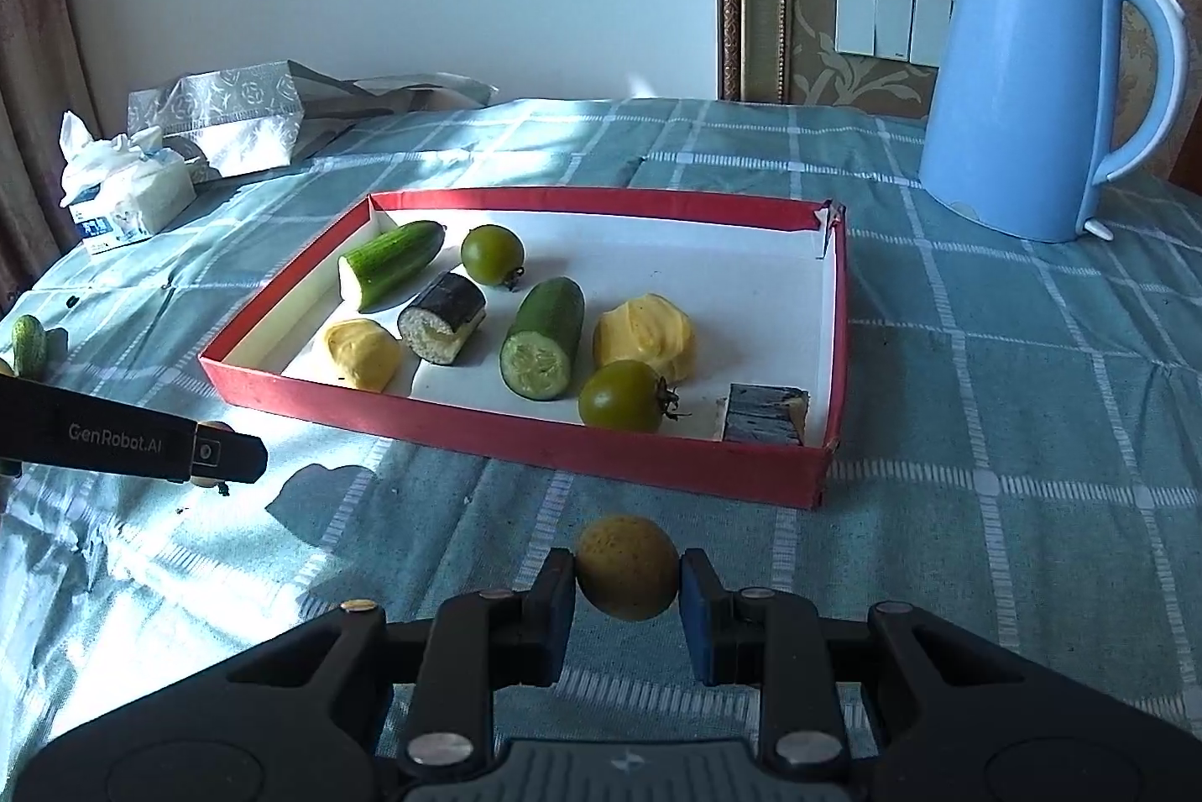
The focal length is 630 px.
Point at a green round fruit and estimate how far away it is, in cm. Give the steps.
Position in the image: (493, 254)
Endpoints: (488, 285), (496, 225)
Apparent span = √((496 - 488)² + (285 - 225)²) = 61 px
Actual span ≈ 3.4 cm
Distance from the camera = focal length × actual span / apparent span = 630 × 3.4 / 61 = 35.1 cm
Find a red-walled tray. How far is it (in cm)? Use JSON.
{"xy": [755, 269], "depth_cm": 34.4}
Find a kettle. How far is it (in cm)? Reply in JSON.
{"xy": [1020, 155], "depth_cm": 35.7}
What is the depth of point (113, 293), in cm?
42.5
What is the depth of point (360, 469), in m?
0.263
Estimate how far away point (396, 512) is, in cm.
24.5
